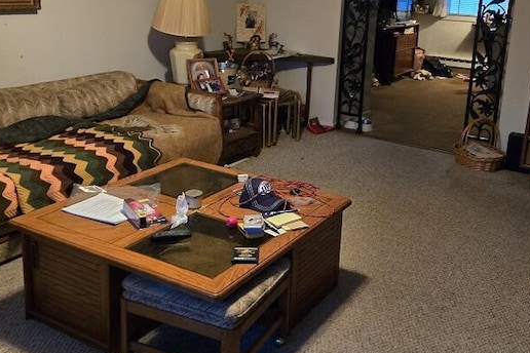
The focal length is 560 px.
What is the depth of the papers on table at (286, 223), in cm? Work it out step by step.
Edge pixels: (267, 227), (302, 218)
True span across the view ≈ 14.3 cm
Apparent span = √((302 - 267)² + (227 - 218)²) = 36 px
Distance = focal length × true span / apparent span = 560 × 14.3 / 36 = 222.4 cm
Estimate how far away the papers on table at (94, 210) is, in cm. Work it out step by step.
Edge pixels: (66, 206), (126, 221)
True span across the view ≈ 24.8 cm
Apparent span = √((126 - 66)² + (221 - 206)²) = 62 px
Distance = focal length × true span / apparent span = 560 × 24.8 / 62 = 224.0 cm
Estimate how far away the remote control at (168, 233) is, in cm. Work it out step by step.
Edge pixels: (150, 237), (190, 231)
True span across the view ≈ 14.7 cm
Apparent span = √((190 - 150)² + (237 - 231)²) = 40 px
Distance = focal length × true span / apparent span = 560 × 14.7 / 40 = 205.8 cm
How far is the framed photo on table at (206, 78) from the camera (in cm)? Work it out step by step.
Edge pixels: (188, 84), (223, 84)
True span across the view ≈ 26.3 cm
Apparent span = 223 - 188 = 35 px
Distance = focal length × true span / apparent span = 560 × 26.3 / 35 = 420.8 cm
